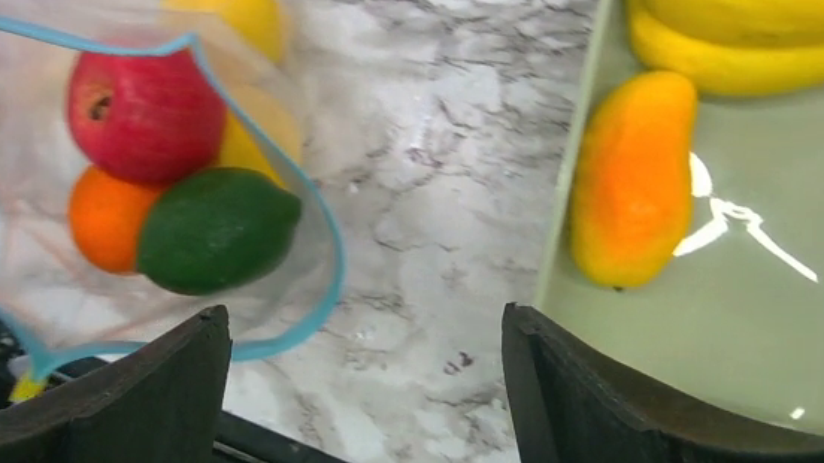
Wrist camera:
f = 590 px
- If I push the slotted basket located at <750, 323> from its right side, will it move toward the centre or away from the centre of the photo?
A. away from the centre
B. toward the centre
- B
- Cutting the photo along a vertical line between the banana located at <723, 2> and the red apple, which half, left or right, would the red apple end up in?
A. left
B. right
- A
- Using top-left origin pixel coordinates, which of the banana or the red apple has the minimum vertical coordinate?
A. the red apple
B. the banana
- B
- Is the red apple farther from the right or left edge of the photo?
A. right
B. left
- A
- For the dark green fruit located at <218, 230> to switch to the other side of the gripper, must it move left or right in the camera's view?
A. right
B. left
- A
- Sweeping sideways from the photo's centre, which direction gets you to the banana before you hit the edge, right or left?
A. left
B. right
- B
